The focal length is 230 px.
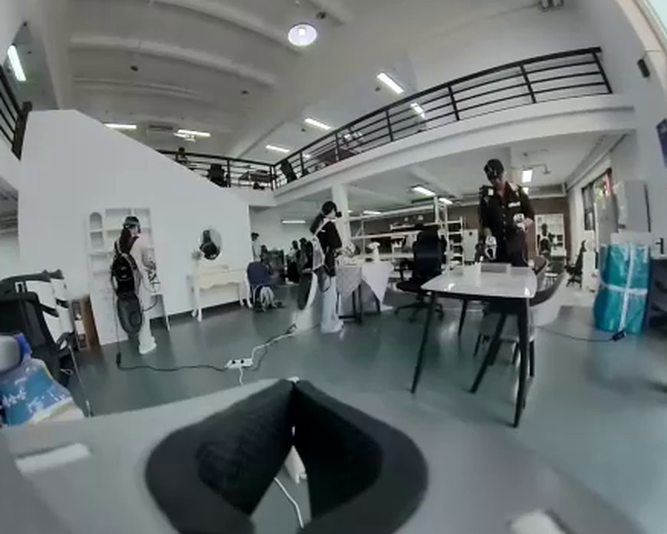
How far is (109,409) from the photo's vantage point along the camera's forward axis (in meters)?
1.047

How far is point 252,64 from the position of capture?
492.2cm

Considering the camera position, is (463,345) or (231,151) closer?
(463,345)

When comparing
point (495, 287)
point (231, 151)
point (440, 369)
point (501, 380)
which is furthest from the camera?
point (231, 151)

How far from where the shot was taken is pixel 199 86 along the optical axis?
496.9cm

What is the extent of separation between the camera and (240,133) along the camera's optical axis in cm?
756.3

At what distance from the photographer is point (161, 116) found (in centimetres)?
561.4

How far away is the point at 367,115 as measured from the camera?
4.463 meters

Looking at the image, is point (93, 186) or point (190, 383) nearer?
point (190, 383)

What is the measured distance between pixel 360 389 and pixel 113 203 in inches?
158.36

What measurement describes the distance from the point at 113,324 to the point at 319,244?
2.958 m

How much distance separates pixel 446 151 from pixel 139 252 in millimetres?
4674

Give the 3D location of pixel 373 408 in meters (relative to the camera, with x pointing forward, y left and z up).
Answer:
(1.369, -0.277, -0.905)

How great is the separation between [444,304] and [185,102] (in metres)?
8.798

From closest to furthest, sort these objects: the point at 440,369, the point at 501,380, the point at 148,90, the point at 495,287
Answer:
the point at 495,287 → the point at 501,380 → the point at 440,369 → the point at 148,90

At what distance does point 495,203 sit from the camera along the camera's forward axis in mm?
1862

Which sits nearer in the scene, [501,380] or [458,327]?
[501,380]

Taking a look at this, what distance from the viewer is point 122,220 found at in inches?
102.33

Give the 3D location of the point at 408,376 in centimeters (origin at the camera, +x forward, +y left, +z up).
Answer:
(170.9, -60.1, -84.6)

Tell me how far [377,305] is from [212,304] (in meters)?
2.934

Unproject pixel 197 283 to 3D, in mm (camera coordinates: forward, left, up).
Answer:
(3309, 2169, -262)

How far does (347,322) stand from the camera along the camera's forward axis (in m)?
3.066

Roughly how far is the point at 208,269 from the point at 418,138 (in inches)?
171.54
